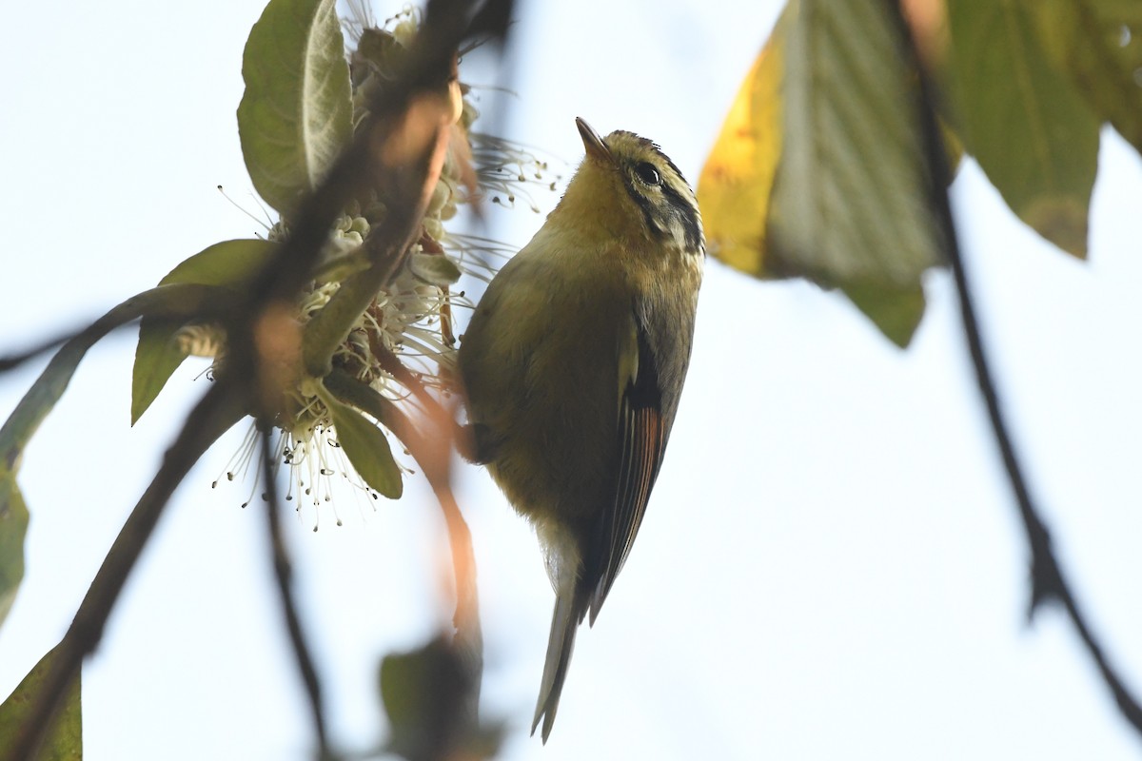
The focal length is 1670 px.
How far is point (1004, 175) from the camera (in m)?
0.168
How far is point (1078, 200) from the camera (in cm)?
16.7
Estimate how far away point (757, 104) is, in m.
0.188
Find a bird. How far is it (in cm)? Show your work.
Pixel: (586, 370)
Opposite edges: (531, 731), (622, 132)
Apparent size = √((622 - 531)² + (731 - 132)²) = 606 px
True size ≈ 10.0 cm
Depth = focal length · true size / apparent size = 1670 · 10.0 / 606 = 27.6 cm
